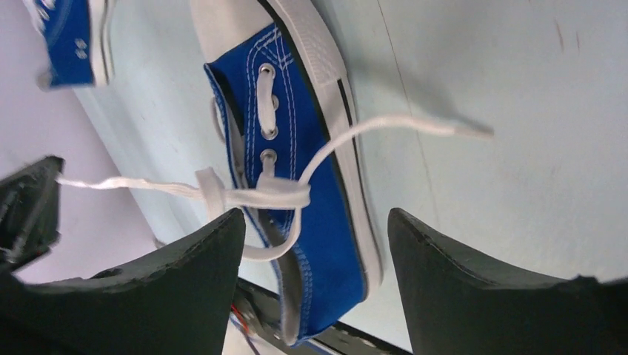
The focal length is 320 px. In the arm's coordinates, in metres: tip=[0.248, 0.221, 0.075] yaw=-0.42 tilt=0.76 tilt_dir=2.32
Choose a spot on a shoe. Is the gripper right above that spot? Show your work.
Shoe: pixel (70, 21)
Where the gripper would land: (393, 156)
Offset right in the picture ~ -0.347 m
Offset up in the picture ~ 0.051 m
Picture right, in the arm's axes = (cos(yaw), sin(yaw)) = (cos(-0.42), sin(-0.42)) = (0.913, -0.408)
Picture up, in the arm's axes = (-sin(yaw), cos(yaw)) = (0.408, 0.913)
Move = offset right * picture right + offset up * picture up = -0.347 * (0.913, -0.408) + 0.051 * (0.408, 0.913) = (-0.296, 0.188) m
Target = tip + move = (0.248, 0.221) + (-0.296, 0.188) = (-0.048, 0.409) m
Length of the move = sqrt((-0.296)**2 + 0.188**2) = 0.351 m
Lined up (within 0.02 m)? 0.351 >= 0.02, so no
